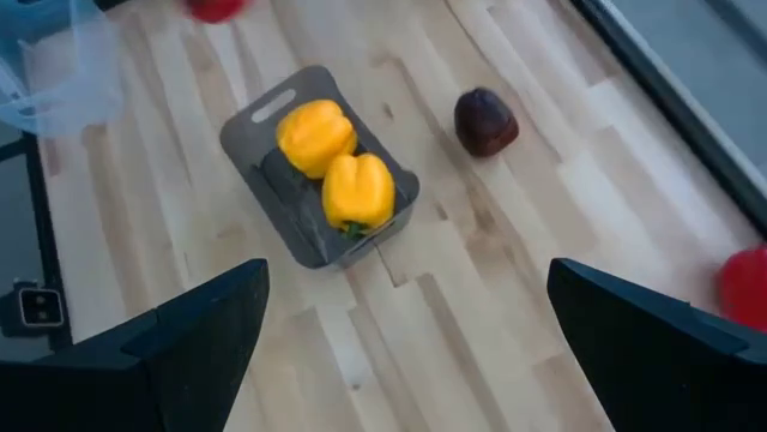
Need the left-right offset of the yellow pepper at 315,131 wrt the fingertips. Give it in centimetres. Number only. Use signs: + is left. 8.1
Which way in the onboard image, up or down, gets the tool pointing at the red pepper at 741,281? down
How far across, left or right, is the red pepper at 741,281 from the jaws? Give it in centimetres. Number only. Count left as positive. -31.8
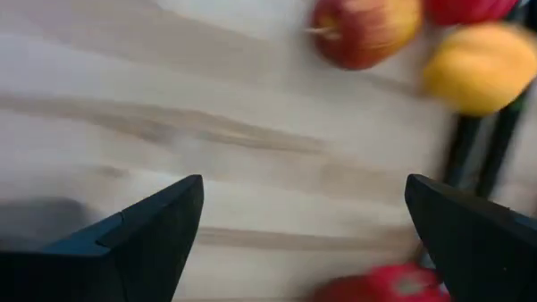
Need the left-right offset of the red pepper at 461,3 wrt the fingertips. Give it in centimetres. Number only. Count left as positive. -13.9
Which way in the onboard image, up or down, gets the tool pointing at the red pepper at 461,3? up
